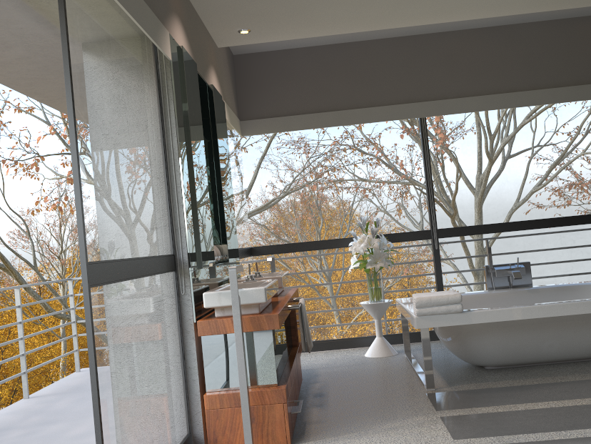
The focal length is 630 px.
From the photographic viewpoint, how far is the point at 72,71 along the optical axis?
18.1 feet

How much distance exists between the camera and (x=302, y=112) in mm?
6259

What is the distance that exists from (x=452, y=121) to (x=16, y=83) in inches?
214

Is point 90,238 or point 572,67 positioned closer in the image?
point 90,238

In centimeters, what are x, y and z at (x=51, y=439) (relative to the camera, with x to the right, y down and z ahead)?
(-153, 137, 400)

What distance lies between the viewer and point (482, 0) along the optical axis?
4820mm

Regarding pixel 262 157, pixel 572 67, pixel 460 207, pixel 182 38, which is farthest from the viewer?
pixel 262 157

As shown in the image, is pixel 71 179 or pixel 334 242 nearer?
pixel 334 242

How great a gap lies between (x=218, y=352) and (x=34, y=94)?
2.41 meters

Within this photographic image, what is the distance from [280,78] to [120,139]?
182 centimetres

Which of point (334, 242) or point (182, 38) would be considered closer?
point (182, 38)

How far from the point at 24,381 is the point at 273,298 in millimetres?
2434

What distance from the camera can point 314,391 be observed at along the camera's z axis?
15.0ft

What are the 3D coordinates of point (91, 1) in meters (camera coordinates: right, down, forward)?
(-1.75, -1.88, 5.44)

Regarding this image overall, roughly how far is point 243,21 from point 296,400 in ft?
9.18

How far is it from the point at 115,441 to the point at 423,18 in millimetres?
4007

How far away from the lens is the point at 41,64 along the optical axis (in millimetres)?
3899

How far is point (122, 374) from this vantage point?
14.7 ft

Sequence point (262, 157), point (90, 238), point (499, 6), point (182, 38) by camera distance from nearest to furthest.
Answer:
point (90, 238) < point (182, 38) < point (499, 6) < point (262, 157)

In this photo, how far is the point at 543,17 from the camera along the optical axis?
604 centimetres

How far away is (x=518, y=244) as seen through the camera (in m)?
7.59

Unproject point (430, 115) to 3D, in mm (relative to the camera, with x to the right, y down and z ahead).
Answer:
(1315, -1039, 6171)

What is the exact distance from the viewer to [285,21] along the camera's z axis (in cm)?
488
